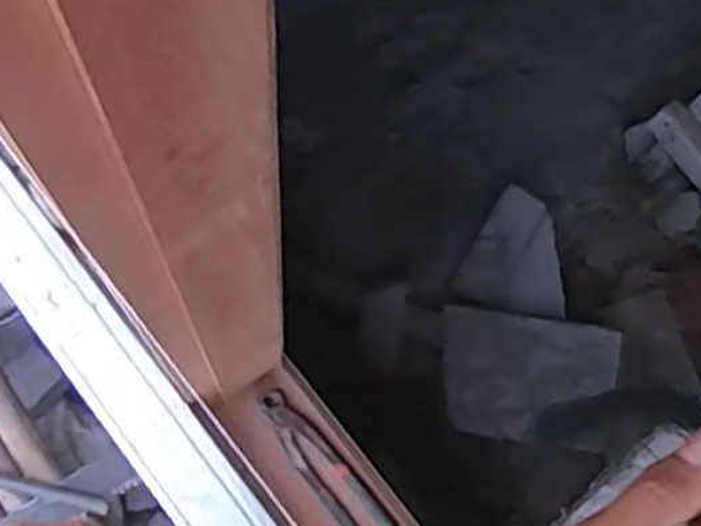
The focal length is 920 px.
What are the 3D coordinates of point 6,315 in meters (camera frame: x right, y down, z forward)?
(-0.494, 0.076, 1.298)

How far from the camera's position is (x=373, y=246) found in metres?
1.549

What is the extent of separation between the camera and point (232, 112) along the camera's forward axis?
1.216 ft

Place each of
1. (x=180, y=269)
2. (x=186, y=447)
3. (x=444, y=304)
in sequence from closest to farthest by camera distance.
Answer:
(x=180, y=269) → (x=186, y=447) → (x=444, y=304)

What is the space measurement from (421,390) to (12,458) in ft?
2.049

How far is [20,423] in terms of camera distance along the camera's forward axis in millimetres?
1243

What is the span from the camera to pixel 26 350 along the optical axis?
1.438 m

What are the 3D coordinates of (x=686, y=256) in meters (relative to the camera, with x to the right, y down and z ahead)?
(0.567, -0.009, 1.572)

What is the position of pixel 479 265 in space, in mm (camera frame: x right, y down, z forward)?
(206, 6, 1483)

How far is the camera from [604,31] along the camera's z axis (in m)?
1.672

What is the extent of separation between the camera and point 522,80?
65.23 inches

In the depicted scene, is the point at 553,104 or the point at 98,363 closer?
the point at 98,363

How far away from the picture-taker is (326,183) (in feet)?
5.029

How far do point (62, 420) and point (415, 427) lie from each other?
0.574 metres

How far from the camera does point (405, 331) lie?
1.452m

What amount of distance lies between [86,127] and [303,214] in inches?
47.47

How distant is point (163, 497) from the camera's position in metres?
0.803

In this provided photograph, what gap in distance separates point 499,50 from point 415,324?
0.552 metres

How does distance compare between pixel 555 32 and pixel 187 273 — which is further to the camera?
pixel 555 32

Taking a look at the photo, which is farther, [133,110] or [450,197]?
[450,197]

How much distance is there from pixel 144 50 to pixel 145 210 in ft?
0.373

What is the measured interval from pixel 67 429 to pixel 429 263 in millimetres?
651

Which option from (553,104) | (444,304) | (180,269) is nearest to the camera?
(180,269)
